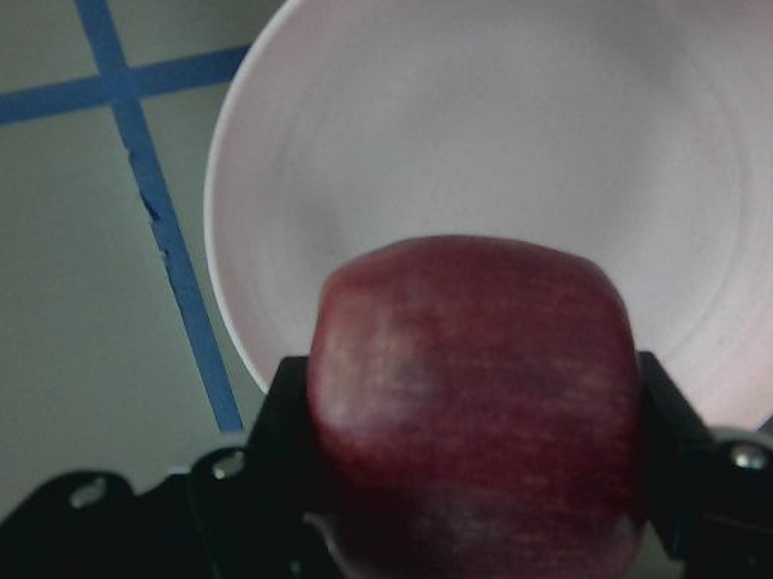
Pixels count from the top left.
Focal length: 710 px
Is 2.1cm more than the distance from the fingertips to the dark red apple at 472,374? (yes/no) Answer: No
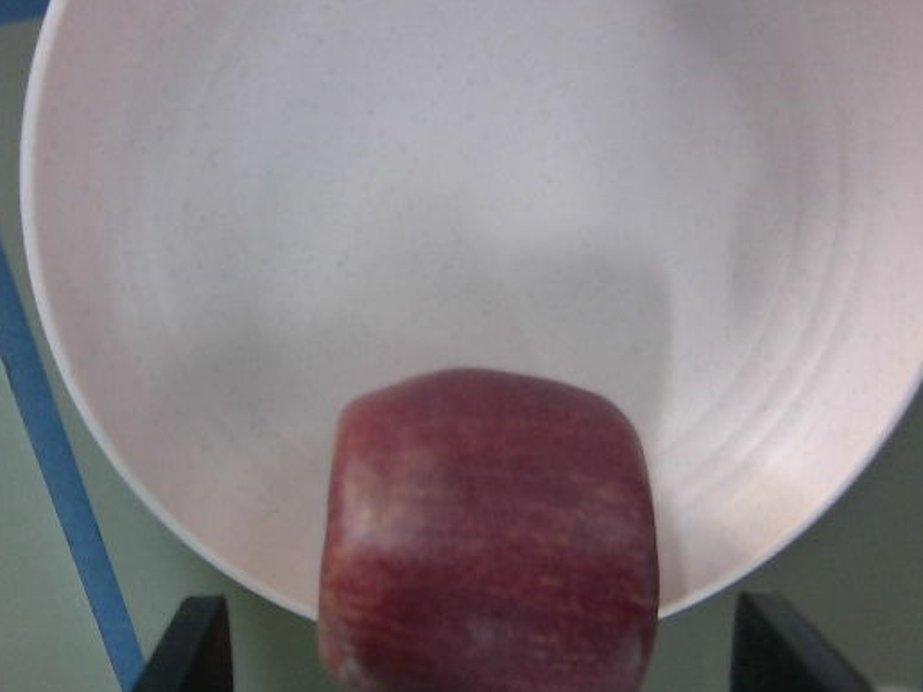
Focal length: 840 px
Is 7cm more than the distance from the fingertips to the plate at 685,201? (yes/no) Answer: No
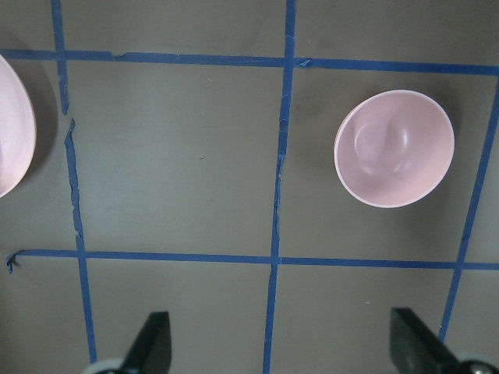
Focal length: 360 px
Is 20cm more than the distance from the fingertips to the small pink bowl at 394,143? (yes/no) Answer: No
